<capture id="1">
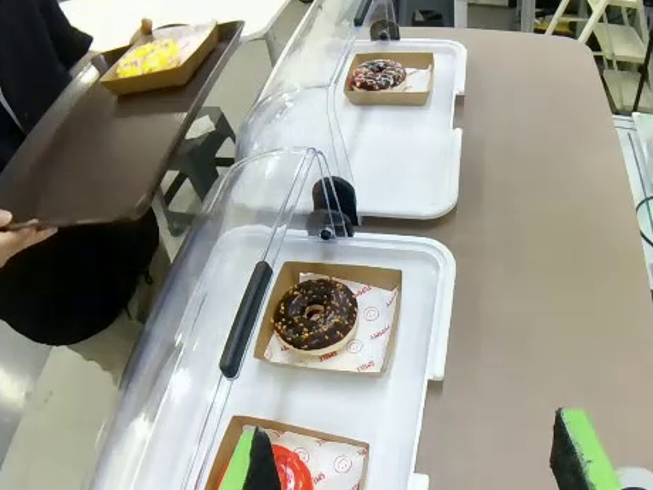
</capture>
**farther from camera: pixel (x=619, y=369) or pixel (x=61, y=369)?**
pixel (x=61, y=369)

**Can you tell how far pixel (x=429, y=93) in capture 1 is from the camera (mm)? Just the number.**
823

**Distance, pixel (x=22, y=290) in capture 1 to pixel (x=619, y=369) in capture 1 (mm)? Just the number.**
821

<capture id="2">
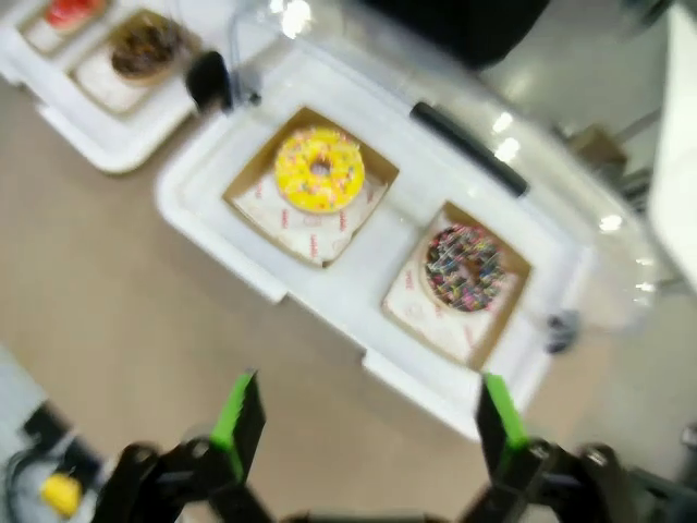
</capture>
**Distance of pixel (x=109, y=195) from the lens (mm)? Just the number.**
381

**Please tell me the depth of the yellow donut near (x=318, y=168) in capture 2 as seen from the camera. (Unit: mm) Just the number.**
403

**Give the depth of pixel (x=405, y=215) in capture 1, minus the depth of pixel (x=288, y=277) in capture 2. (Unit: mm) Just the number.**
241

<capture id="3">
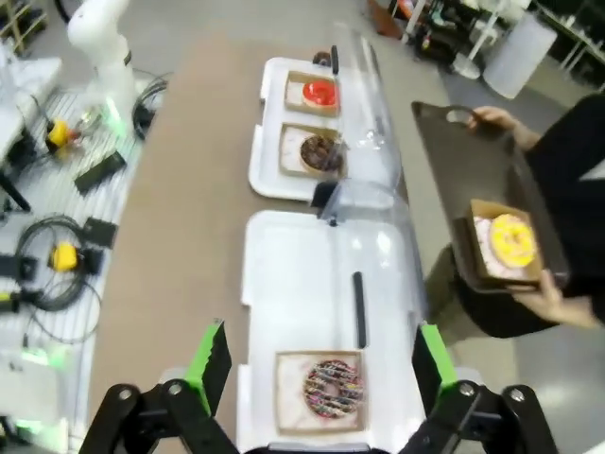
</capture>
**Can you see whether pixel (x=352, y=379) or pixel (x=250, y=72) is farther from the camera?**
pixel (x=250, y=72)

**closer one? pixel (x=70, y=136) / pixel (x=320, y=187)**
pixel (x=320, y=187)

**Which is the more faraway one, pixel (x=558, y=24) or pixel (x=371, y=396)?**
pixel (x=558, y=24)

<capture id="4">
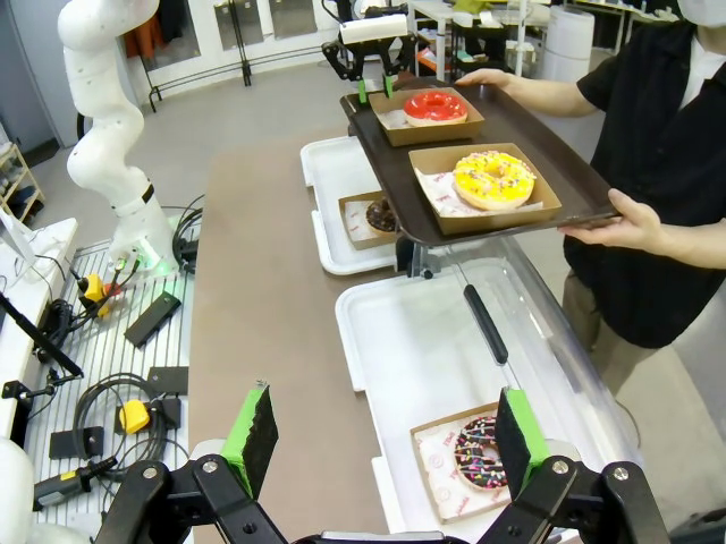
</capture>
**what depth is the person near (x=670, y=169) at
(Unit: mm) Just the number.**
462

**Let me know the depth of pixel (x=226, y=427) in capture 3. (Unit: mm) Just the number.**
468

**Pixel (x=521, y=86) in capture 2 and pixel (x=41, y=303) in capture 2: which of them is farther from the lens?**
pixel (x=521, y=86) in capture 2

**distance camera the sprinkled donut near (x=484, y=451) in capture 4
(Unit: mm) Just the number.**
453

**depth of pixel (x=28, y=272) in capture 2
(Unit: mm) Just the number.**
348

